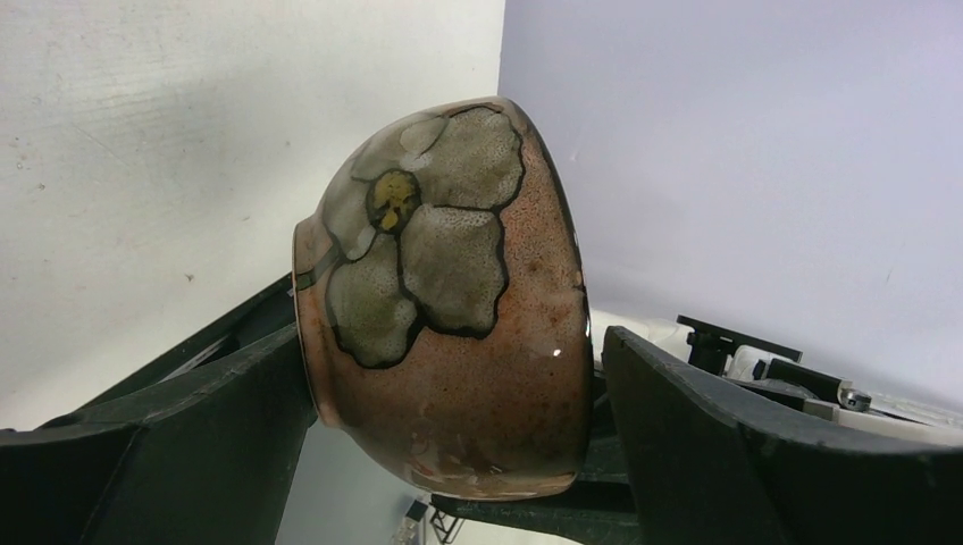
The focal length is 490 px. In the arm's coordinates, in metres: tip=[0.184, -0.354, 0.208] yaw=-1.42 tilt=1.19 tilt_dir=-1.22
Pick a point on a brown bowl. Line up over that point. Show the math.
Brown bowl: pixel (443, 303)
Going straight down, the gripper lands at: (43, 204)
Error right in the image ≈ -0.022 m, after correcting for the viewing angle (in raw pixels, the point is right of the landing spot)
Error up in the image ≈ 0.034 m, after correcting for the viewing angle (in raw pixels, the point is below the landing spot)
Image right, in the arm's axes = (cos(yaw), sin(yaw)) = (cos(-1.42), sin(-1.42)) = (0.150, -0.989)
Image up, in the arm's axes = (-sin(yaw), cos(yaw)) = (0.989, 0.150)
Move = error right * image right + error up * image up = -0.022 * (0.150, -0.989) + 0.034 * (0.989, 0.150) = (0.030, 0.027) m
Goal = tip + move = (0.184, -0.354) + (0.030, 0.027) = (0.214, -0.327) m
Length of the move = sqrt(0.030^2 + 0.027^2) = 0.040 m
Lined up to begin with (within 0.02 m)? 0.040 >= 0.02, so no
